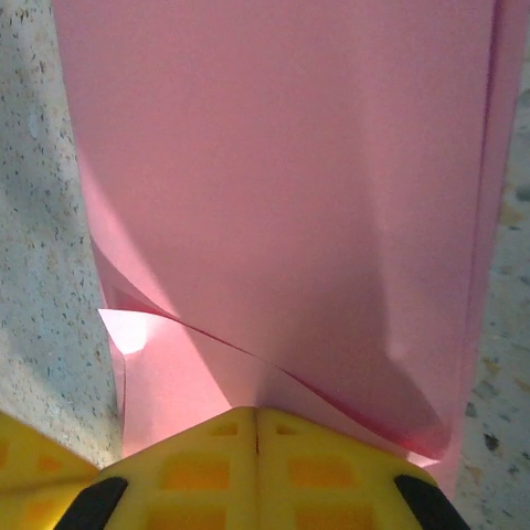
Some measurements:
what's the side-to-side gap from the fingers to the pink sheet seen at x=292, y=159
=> 0.5 cm right
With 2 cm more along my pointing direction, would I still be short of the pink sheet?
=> no
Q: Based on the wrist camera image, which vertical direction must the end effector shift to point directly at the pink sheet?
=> up
